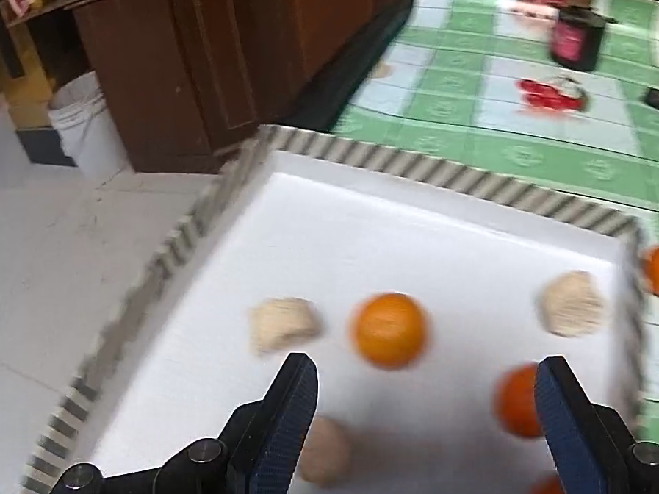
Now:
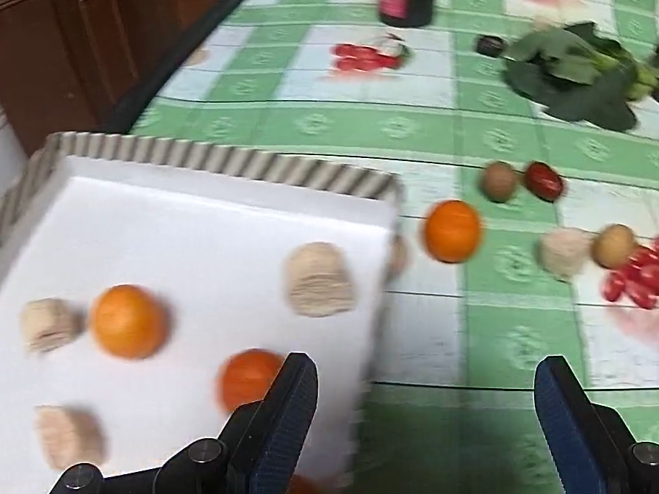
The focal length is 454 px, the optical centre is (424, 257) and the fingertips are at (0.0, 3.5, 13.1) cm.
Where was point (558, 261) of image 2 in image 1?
out of view
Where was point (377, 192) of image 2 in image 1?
[614, 231]
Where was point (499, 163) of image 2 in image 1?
out of view
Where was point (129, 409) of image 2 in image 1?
[392, 418]
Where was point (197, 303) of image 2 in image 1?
[448, 316]
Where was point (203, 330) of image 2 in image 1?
[462, 343]
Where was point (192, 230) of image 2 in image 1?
[431, 245]
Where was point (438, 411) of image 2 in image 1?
out of view
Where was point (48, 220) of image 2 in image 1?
[254, 214]
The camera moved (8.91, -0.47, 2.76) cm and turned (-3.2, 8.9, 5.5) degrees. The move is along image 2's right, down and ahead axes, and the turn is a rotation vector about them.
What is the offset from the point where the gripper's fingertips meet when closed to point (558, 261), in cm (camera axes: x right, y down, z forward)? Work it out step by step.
Same point in image 1: out of view, so can't triangulate
Depth by eye: about 22.0 cm
Right of the camera: about 6.7 cm
Down from the camera: about 0.2 cm
Offset = (right, down, depth) - fingertips = (6.7, 0.2, 22.0) - (0.0, 3.5, 13.1) = (6.7, -3.3, 8.9) cm
Between the fingers? no
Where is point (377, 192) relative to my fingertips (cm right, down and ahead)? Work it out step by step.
Same point in image 1: (614, 231)
Lens distortion: too large to triangulate
Depth by eye: about 22.3 cm
Right of the camera = (x - centre x) * depth / focal length = (377 - 424) * 22.3 / 454 = -2.3 cm
Down from the camera = (y - centre y) * depth / focal length = (192 - 257) * 22.3 / 454 = -3.2 cm
Offset = (right, down, depth) - fingertips = (-2.3, -3.2, 22.3) - (0.0, 3.5, 13.1) = (-2.3, -6.7, 9.2) cm
Between the fingers? no
